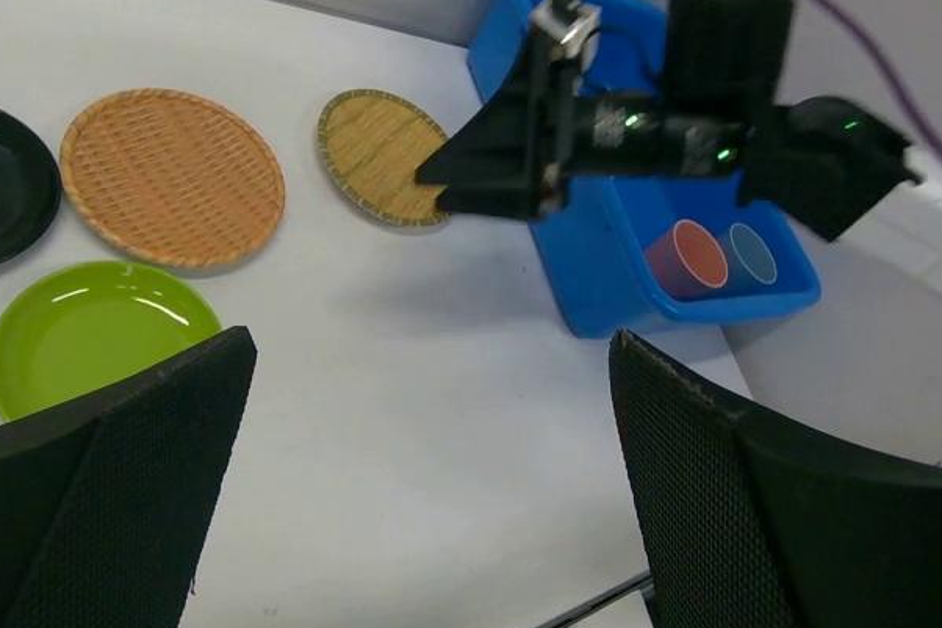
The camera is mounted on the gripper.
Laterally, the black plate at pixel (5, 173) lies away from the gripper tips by 33 cm left.
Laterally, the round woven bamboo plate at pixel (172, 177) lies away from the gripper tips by 23 cm left.
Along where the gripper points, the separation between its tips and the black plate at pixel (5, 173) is 25 cm.
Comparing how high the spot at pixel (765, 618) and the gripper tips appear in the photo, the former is lower.
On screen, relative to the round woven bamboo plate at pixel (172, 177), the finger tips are lower.
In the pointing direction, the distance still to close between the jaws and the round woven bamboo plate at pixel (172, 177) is 31 cm.
